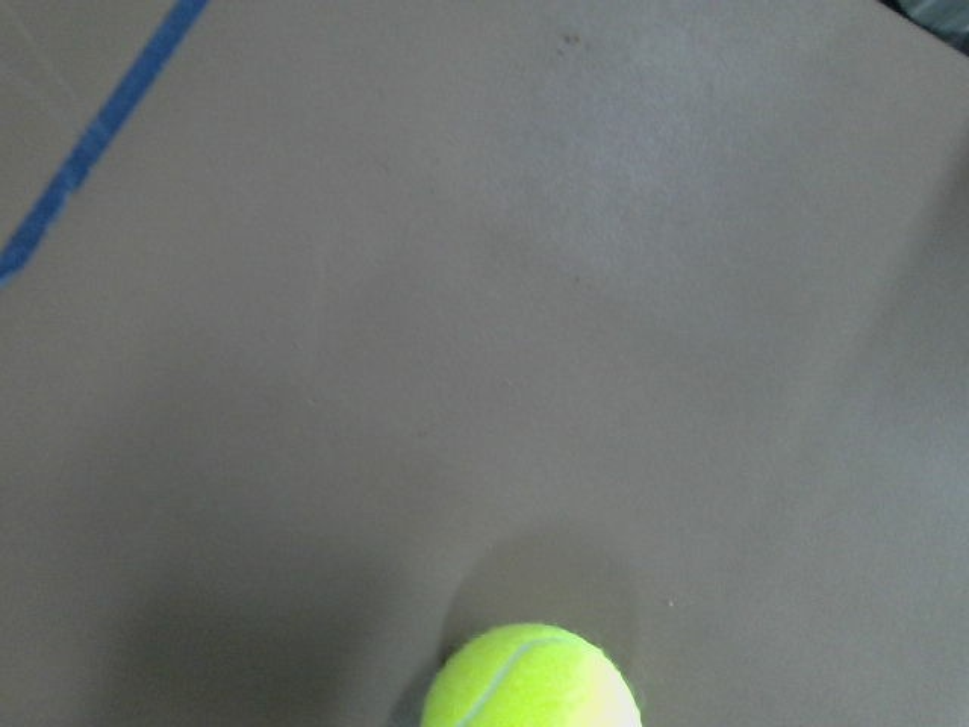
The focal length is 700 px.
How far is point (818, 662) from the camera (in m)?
0.251
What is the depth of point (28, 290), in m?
0.236
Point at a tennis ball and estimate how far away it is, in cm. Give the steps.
Position in the image: (523, 674)
Edges: (438, 675), (621, 675)
Size in the image = 621 - 438 = 183 px
Real size ≈ 5.3 cm
Depth = focal length × real size / size in the image = 700 × 5.3 / 183 = 20.3 cm
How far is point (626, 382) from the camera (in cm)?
25.1
